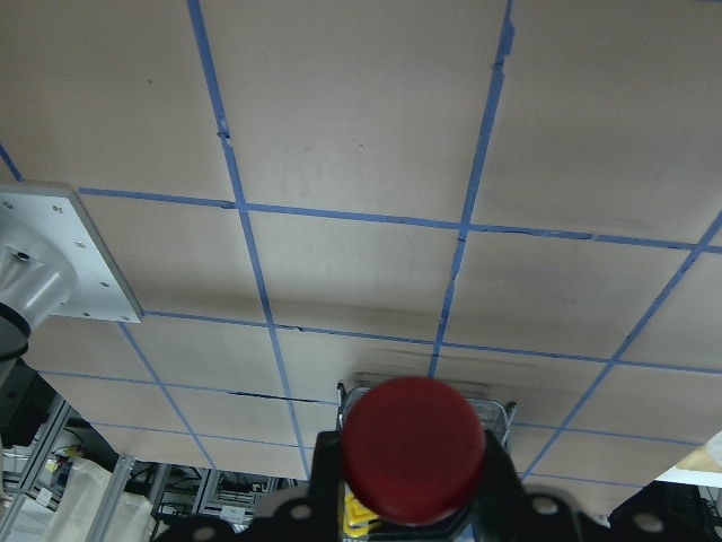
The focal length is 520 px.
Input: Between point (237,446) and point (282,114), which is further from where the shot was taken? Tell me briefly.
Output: Of point (282,114) and point (237,446), the one sitting further away is point (237,446).
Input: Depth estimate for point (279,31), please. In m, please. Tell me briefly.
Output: Relative to the camera, point (279,31) sits at a depth of 0.407 m.
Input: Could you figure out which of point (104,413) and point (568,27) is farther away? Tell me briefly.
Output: Seen from the camera, of point (104,413) and point (568,27) the further one is point (104,413).
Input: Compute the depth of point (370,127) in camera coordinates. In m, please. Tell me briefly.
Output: Point (370,127) appears at a camera distance of 0.466 m.
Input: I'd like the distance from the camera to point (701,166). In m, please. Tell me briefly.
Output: The estimated depth of point (701,166) from the camera is 0.456 m.
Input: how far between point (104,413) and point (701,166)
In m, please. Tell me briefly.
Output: The 3D distance between point (104,413) and point (701,166) comes to 1.138 m.
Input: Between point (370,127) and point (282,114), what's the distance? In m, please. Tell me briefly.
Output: The distance of point (370,127) from point (282,114) is about 0.079 m.
